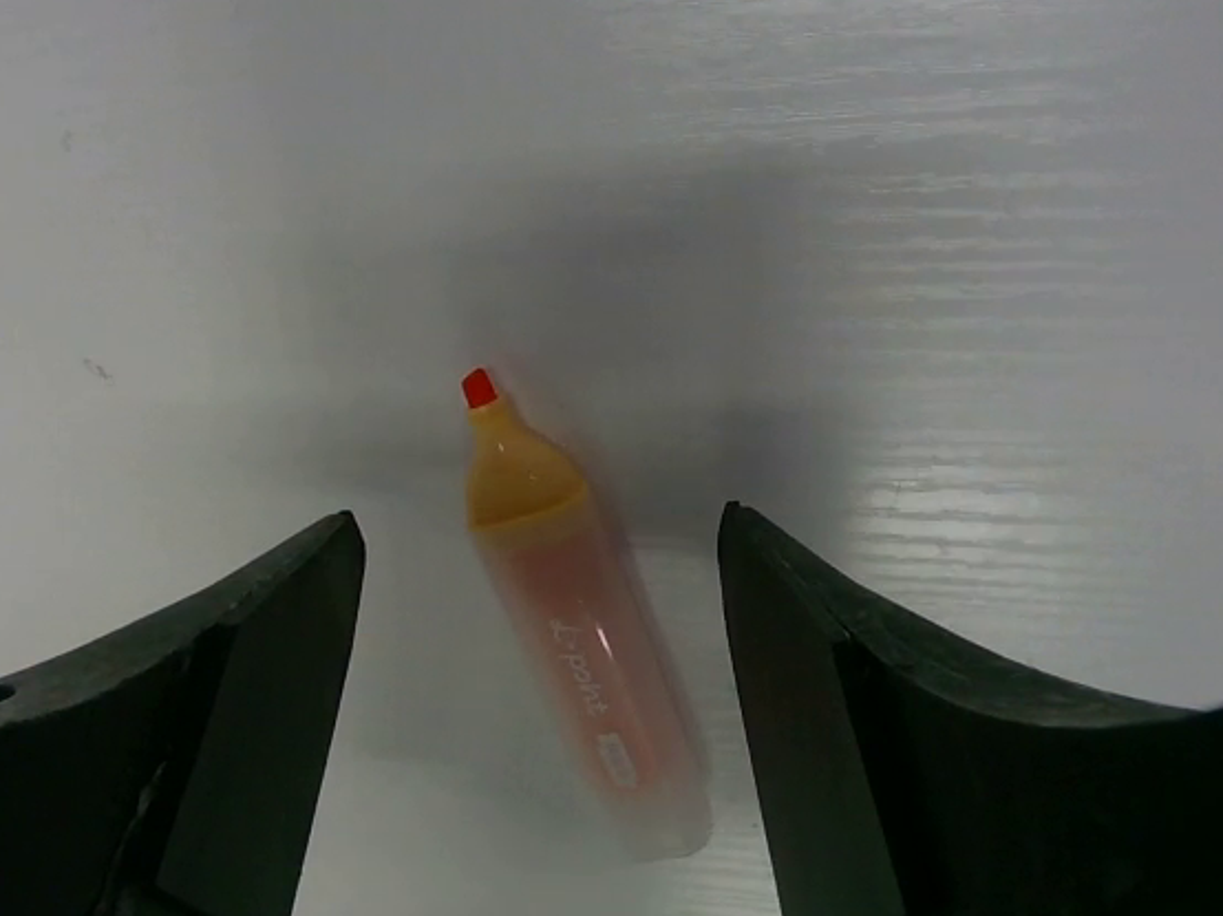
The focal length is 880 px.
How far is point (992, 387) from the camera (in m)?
0.145
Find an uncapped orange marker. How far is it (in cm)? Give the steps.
Location: (581, 630)
Endpoints: (527, 639), (639, 582)
Apparent size = √((639 − 527)² + (639 − 582)²) = 126 px
True size ≈ 2.4 cm
Depth = focal length × true size ÷ apparent size = 880 × 2.4 ÷ 126 = 16.8 cm
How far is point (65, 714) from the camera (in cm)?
6.6
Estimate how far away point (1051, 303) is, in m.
0.139
